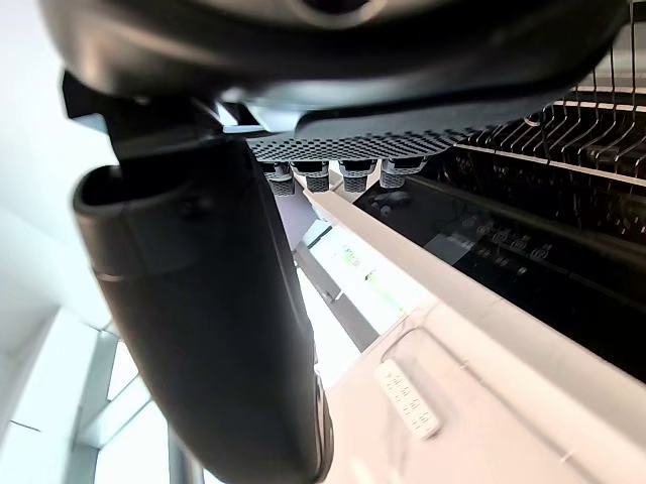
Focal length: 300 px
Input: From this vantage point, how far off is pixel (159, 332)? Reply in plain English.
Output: Measured from the camera, pixel (159, 332) is 4.7cm away.
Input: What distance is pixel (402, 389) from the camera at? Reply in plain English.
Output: The range from the camera to pixel (402, 389) is 81.3cm.
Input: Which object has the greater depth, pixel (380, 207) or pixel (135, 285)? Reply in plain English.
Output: Comparing how far pixel (380, 207) and pixel (135, 285) are from the camera, the farther is pixel (380, 207).
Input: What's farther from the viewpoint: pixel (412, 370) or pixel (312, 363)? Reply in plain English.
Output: Between pixel (412, 370) and pixel (312, 363), the object deeper in the scene is pixel (412, 370).
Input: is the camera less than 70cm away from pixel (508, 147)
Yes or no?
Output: Yes
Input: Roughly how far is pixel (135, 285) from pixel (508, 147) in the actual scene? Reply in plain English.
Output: A straight line from pixel (135, 285) to pixel (508, 147) would be 54.6cm long.
